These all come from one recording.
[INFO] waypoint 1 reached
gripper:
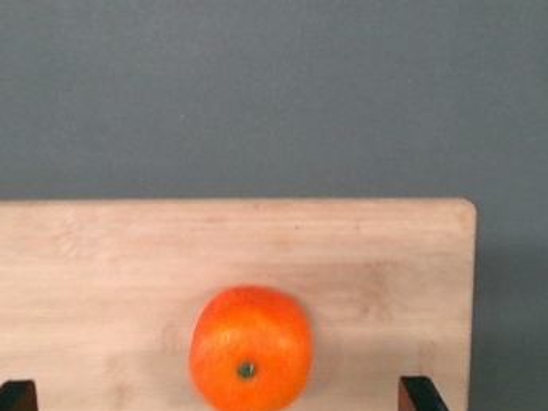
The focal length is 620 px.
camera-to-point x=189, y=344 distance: 37.5cm
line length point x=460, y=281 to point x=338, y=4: 17.7cm
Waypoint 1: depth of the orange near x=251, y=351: 31.7cm
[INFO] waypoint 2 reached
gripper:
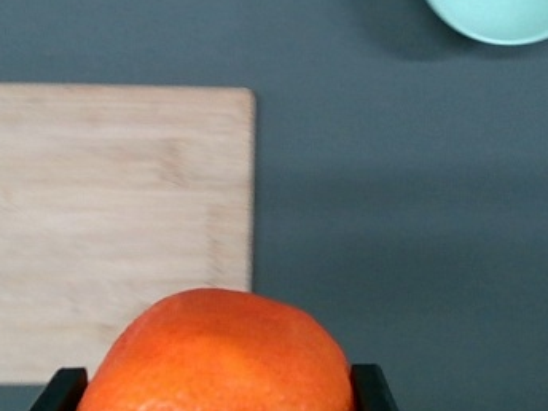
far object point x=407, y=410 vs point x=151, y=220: Point x=407, y=410
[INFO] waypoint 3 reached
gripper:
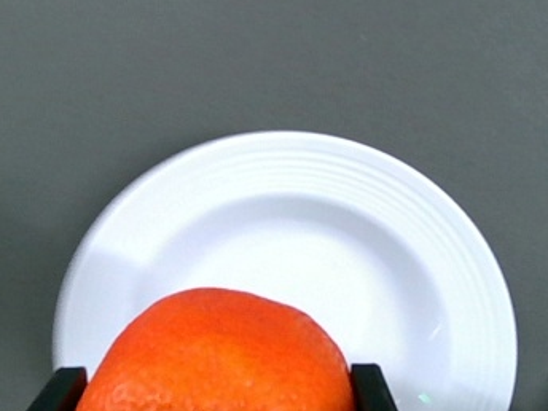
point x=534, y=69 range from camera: 30.5cm
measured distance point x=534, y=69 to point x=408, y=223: 10.2cm
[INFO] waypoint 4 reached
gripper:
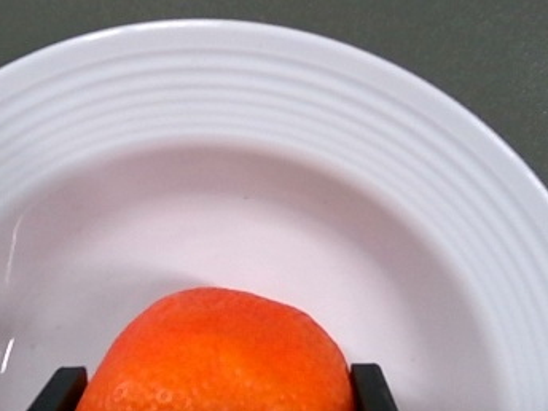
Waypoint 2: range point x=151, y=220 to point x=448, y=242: 23.6cm
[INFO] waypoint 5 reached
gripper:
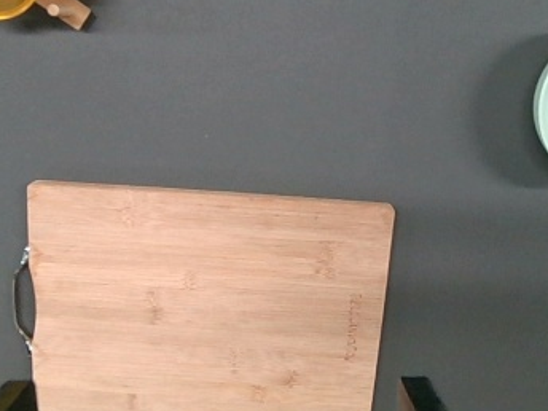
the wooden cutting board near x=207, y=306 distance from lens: 57.9cm
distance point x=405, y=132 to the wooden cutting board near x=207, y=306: 24.0cm
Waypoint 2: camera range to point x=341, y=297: 50.8cm
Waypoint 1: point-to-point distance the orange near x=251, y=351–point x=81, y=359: 12.2cm
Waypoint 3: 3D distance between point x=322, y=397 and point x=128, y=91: 22.3cm
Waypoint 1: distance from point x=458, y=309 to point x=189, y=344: 16.3cm
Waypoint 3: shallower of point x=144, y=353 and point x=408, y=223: Point x=144, y=353
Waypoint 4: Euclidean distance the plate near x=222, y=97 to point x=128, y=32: 2.8cm
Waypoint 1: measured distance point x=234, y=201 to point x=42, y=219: 11.4cm
